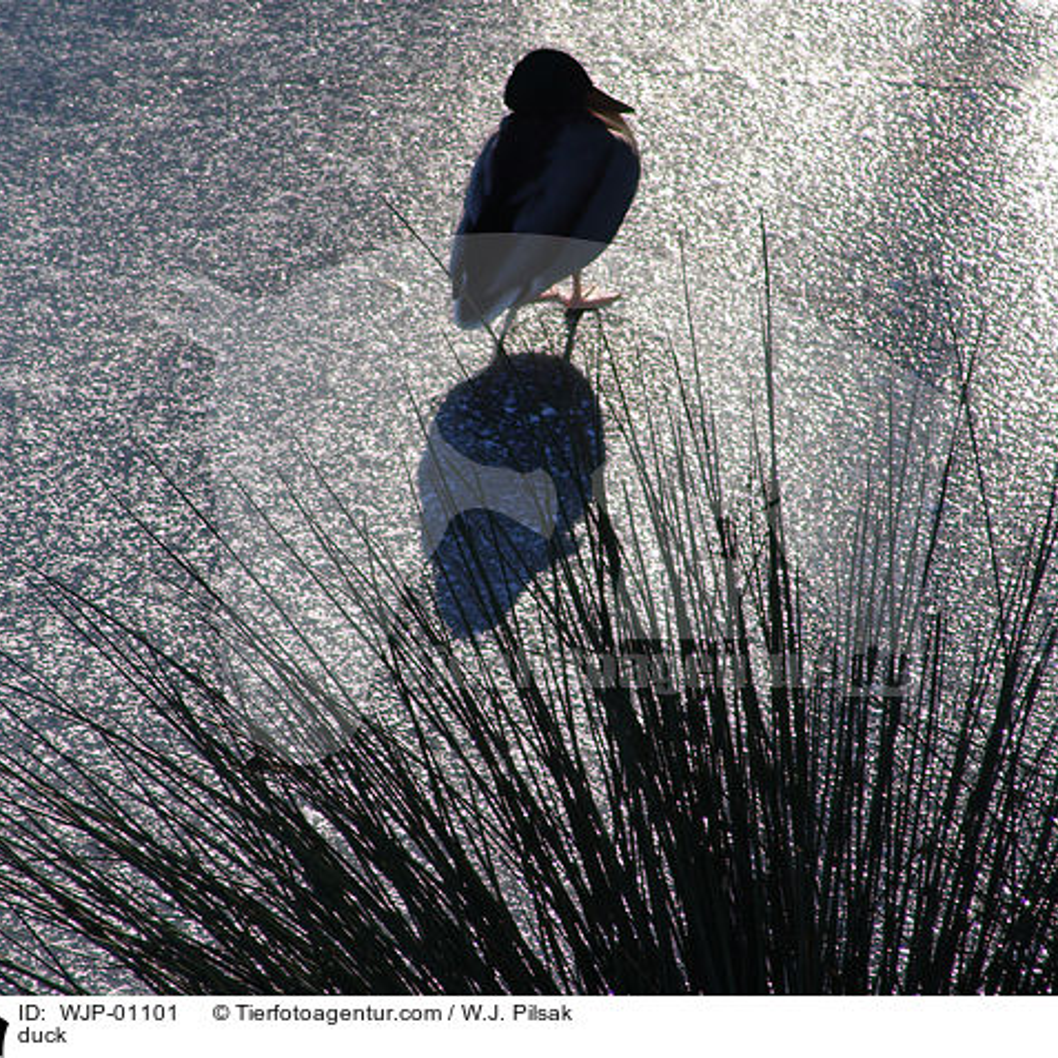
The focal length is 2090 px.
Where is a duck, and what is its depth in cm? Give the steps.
Position in the image: (544, 196)
Opposite edges: (497, 340), (584, 69)
Size in the image = √((584 - 497)² + (340 - 69)²) = 285 px
Real size ≈ 29.0 cm
Depth = focal length × real size / size in the image = 2090 × 29.0 / 285 = 212.7 cm
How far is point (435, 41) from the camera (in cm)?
259.7
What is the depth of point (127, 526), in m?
2.00
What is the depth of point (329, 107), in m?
2.50
